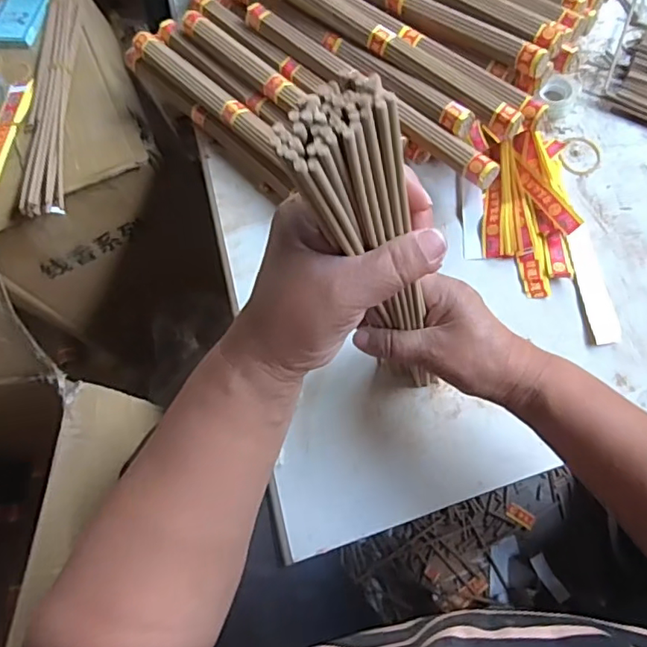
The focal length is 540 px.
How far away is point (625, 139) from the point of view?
1.655ft

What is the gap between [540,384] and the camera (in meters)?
0.315

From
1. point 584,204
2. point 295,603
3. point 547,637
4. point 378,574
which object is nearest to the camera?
point 547,637

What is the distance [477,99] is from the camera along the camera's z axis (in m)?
0.471

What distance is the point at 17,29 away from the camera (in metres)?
0.747

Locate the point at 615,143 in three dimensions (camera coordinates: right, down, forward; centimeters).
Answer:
(29.9, -18.4, 50.6)

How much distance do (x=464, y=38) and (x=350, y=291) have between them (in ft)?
1.313

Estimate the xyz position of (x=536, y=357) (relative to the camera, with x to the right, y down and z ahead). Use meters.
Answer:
(0.134, 0.020, 0.327)

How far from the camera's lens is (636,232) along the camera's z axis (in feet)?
1.536

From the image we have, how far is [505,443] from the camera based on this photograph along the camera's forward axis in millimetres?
420

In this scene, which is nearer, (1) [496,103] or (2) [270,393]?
(2) [270,393]

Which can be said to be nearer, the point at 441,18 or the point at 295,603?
the point at 295,603

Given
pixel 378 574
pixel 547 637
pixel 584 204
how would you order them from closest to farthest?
pixel 547 637 → pixel 584 204 → pixel 378 574

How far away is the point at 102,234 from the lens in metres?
0.729

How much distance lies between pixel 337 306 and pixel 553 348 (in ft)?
0.958

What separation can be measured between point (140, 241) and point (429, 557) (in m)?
0.599

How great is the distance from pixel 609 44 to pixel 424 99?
0.838 feet

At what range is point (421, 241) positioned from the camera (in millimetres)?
233

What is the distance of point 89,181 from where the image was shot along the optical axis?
65.6cm

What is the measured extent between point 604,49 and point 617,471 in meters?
0.483

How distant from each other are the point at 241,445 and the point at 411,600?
619mm

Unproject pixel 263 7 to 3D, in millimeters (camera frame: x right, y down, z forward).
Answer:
(-60, -333, 556)

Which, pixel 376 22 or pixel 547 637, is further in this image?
pixel 376 22
